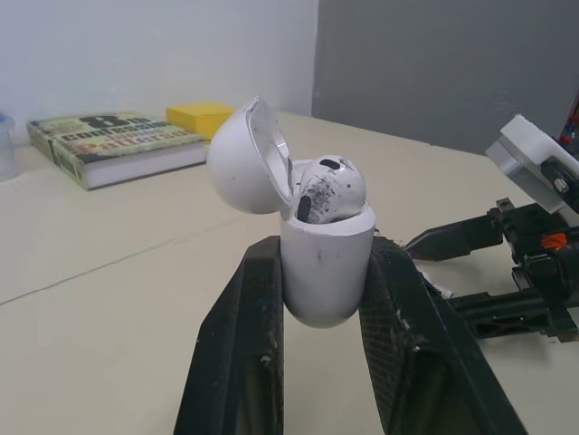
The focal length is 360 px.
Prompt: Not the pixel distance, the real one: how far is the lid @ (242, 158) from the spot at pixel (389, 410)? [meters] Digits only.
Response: 0.055

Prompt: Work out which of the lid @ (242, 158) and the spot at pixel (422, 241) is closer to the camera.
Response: lid @ (242, 158)

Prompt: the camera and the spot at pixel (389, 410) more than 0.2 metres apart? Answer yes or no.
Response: no

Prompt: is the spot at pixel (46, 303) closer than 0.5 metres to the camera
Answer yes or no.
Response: yes

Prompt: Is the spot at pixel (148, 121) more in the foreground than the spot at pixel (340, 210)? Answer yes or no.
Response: no

